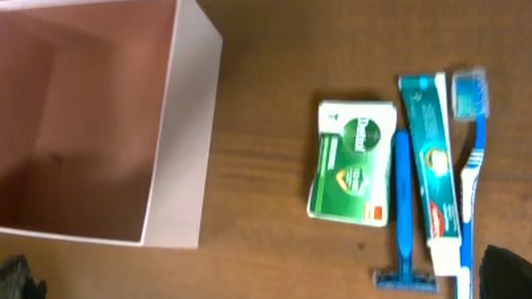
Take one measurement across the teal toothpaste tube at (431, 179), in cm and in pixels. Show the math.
Actual size ≈ 14.3 cm
Opposite edges: (421, 77), (441, 275)
Size in pixels = √((441 - 421)² + (275 - 77)²) = 199 px
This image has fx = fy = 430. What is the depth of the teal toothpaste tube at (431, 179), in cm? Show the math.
Depth = focal length · actual size / size in pixels = 430 · 14.3 / 199 = 30.9 cm
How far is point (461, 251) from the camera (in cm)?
28.5
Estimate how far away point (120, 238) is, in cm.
37.7
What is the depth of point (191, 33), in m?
0.33
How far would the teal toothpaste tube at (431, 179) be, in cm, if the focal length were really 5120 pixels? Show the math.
Depth = focal length · actual size / size in pixels = 5120 · 14.3 / 199 = 367.9 cm
